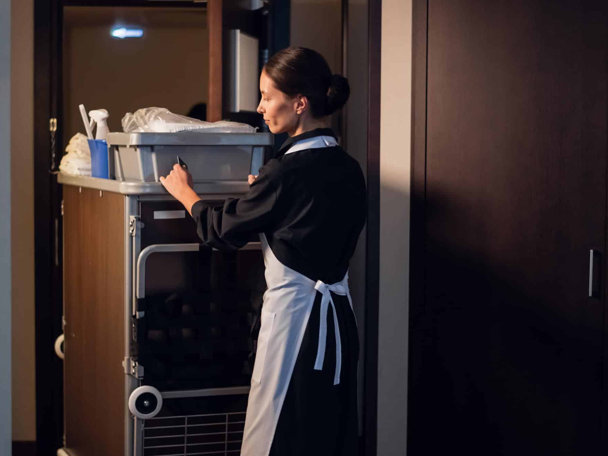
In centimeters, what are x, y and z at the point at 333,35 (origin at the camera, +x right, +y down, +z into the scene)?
(12, -80, 338)

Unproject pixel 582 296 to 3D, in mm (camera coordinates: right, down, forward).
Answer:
(711, 175, 2106)

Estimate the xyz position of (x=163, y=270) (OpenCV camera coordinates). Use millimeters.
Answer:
(-377, 115, 2184)

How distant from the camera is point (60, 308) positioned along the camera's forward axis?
3381mm

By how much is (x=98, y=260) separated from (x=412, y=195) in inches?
39.5

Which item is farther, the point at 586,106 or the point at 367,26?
the point at 367,26

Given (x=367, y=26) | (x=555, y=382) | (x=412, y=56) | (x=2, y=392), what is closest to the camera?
(x=2, y=392)

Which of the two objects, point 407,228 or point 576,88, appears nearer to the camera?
point 576,88

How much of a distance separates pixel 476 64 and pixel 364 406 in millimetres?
1195

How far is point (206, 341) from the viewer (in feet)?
7.21

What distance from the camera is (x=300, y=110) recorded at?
1.99 m

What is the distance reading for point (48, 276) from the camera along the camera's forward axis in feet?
11.0

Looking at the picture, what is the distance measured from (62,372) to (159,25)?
12.1 feet

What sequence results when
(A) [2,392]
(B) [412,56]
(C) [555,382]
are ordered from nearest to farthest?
(A) [2,392] → (C) [555,382] → (B) [412,56]

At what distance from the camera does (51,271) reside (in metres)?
3.35

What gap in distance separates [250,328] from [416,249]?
678 mm

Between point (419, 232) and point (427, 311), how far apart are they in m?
0.25

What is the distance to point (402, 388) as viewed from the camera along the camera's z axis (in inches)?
107

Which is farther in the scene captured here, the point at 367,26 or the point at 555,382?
the point at 367,26

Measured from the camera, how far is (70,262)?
8.84 feet

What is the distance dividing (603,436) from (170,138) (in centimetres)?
133

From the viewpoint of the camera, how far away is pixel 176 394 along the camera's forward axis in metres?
2.20

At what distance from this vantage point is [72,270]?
267 cm
